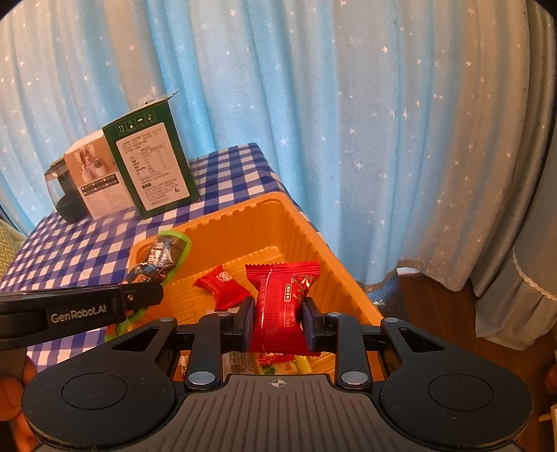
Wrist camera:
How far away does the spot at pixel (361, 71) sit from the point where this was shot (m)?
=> It's roughly 0.546 meters from the lens.
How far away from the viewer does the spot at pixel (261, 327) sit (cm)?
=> 12.5 centimeters.
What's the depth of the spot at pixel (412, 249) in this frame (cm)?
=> Looks like 105.2 centimeters.
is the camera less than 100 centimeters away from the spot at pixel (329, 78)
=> Yes.
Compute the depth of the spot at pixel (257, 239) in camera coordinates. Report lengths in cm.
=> About 34.8 centimeters from the camera.
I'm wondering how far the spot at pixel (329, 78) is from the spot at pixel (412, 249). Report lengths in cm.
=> roughly 81.0 centimeters
